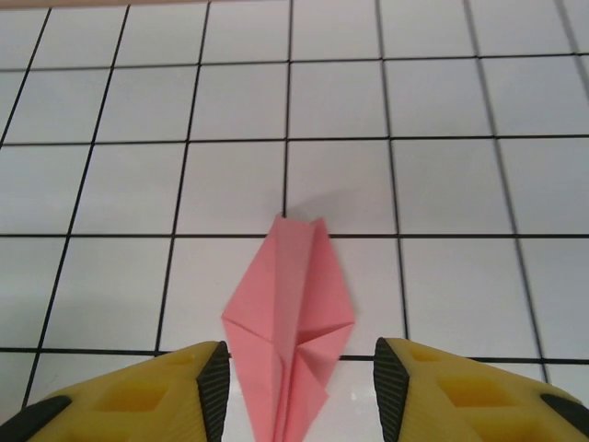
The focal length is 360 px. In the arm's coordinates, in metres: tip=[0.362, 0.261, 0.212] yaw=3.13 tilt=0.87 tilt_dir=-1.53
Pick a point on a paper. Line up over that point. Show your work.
Paper: pixel (289, 313)
Where the gripper would land: (318, 373)
Error right in the image ~ -0.022 m
Error up in the image ~ 0.046 m
Image right, in the arm's axes = (cos(yaw), sin(yaw)) = (cos(3.13), sin(3.13)) = (-1.000, 0.012)
Image up, in the arm's axes = (-sin(yaw), cos(yaw)) = (-0.012, -1.000)
Move = error right * image right + error up * image up = -0.022 * (-1.000, 0.012) + 0.046 * (-0.012, -1.000) = (0.021, -0.046) m
New position = tip + move = (0.362, 0.261) + (0.021, -0.046) = (0.383, 0.215) m
Distance to move = sqrt(0.021**2 + (-0.046)**2) = 0.051 m
Lined up to begin with (within 0.02 m)? 0.051 >= 0.02, so no
